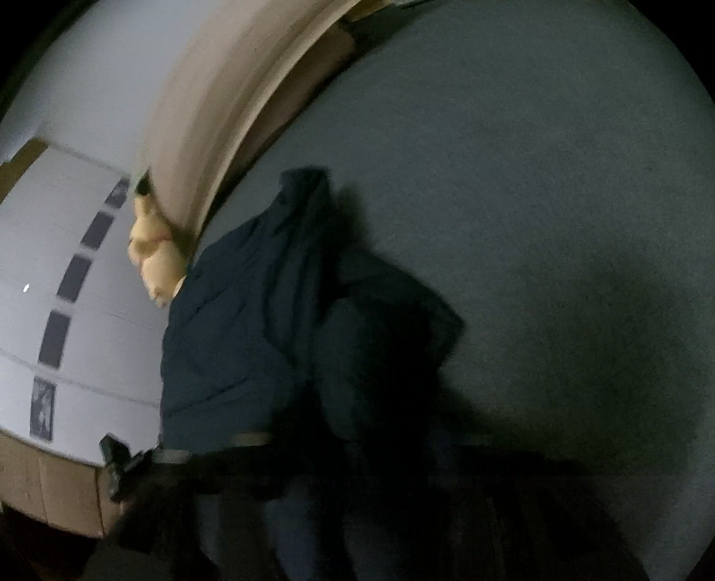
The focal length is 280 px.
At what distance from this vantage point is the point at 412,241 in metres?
0.159

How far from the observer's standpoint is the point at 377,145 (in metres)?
0.220

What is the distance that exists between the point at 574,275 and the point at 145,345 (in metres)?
1.715

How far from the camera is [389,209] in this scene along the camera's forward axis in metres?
0.181

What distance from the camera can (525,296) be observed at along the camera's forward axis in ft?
0.349

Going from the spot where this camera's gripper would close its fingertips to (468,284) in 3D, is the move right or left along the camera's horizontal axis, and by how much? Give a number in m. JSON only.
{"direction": "right", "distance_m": 0.051}

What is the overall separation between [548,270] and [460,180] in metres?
0.081

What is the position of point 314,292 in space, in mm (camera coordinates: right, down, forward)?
(-27, -13, 149)

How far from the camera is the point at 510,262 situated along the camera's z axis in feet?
0.378

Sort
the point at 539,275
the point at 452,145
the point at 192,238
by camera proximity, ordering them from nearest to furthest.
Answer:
the point at 539,275 < the point at 452,145 < the point at 192,238

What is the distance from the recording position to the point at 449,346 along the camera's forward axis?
0.125 metres

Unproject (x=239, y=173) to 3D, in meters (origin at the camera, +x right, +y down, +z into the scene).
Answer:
(-0.332, -0.385, 0.611)

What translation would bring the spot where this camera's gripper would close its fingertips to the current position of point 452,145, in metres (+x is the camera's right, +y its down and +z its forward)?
(0.062, -0.157, 0.030)

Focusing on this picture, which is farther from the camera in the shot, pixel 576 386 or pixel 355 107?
pixel 355 107

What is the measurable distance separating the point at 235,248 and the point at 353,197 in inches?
5.27

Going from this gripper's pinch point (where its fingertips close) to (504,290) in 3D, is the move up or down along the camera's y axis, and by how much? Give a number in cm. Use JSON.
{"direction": "up", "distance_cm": 4.8}

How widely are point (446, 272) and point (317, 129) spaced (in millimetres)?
371

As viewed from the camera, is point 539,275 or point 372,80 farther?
point 372,80

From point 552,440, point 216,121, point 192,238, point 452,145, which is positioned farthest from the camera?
point 192,238

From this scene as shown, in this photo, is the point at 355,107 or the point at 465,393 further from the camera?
the point at 355,107

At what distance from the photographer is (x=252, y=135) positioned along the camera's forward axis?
52.2cm

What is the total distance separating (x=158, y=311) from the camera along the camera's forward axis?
1.312 meters

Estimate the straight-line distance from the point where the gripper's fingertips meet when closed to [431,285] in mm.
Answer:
65

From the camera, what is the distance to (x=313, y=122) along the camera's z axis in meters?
0.390

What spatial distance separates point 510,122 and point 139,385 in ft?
5.505

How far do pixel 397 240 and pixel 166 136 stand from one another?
0.770 m

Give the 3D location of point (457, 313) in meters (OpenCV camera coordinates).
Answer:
(0.046, -0.001, 0.128)
